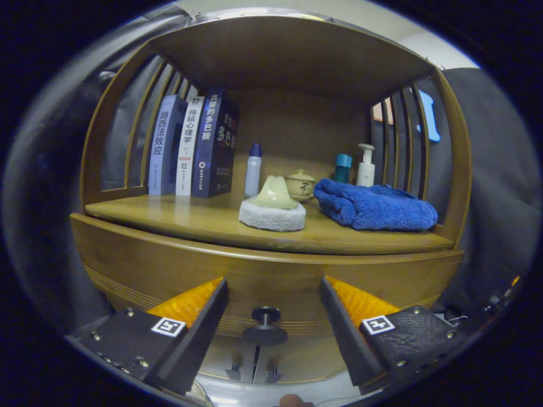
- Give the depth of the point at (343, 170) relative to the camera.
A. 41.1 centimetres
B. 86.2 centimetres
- A
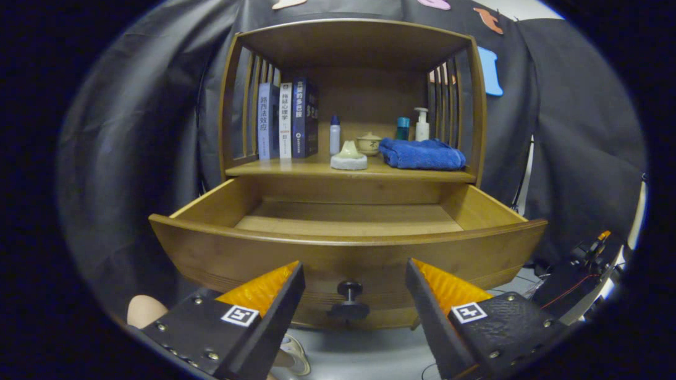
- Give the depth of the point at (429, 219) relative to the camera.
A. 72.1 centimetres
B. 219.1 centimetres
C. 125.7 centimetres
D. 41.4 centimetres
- D
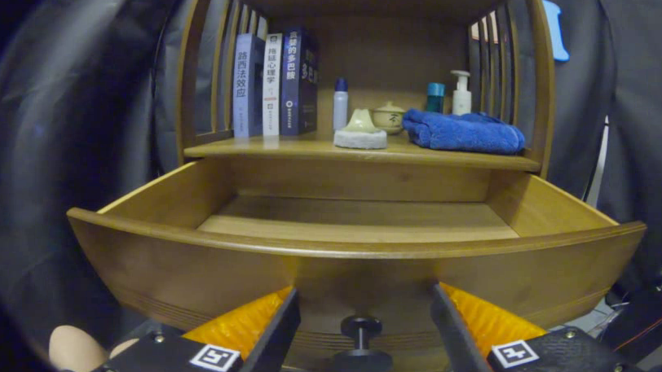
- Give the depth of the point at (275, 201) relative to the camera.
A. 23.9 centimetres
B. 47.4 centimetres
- B
